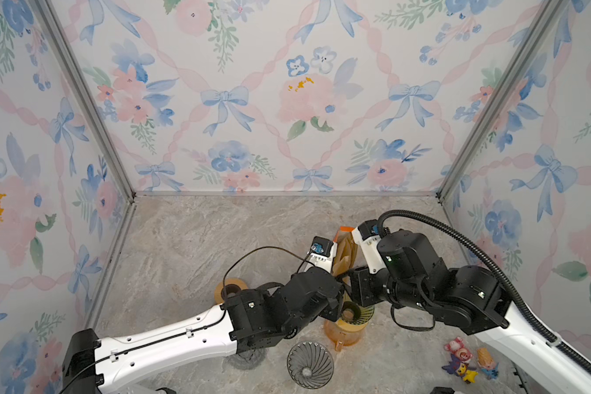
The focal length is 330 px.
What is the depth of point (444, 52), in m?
0.90
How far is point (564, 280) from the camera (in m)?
0.76
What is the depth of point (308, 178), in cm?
124.5
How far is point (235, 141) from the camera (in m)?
1.12
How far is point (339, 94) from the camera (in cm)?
99.4
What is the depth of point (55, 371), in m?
0.84
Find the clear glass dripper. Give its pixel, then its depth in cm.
(311, 366), 82.3 cm
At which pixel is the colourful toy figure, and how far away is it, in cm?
(458, 365), 82.1 cm
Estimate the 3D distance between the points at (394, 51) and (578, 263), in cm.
68.1
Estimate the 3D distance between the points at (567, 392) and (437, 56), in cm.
84.6
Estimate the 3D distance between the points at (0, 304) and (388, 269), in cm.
73.8
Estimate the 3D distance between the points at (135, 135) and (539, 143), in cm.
117.1
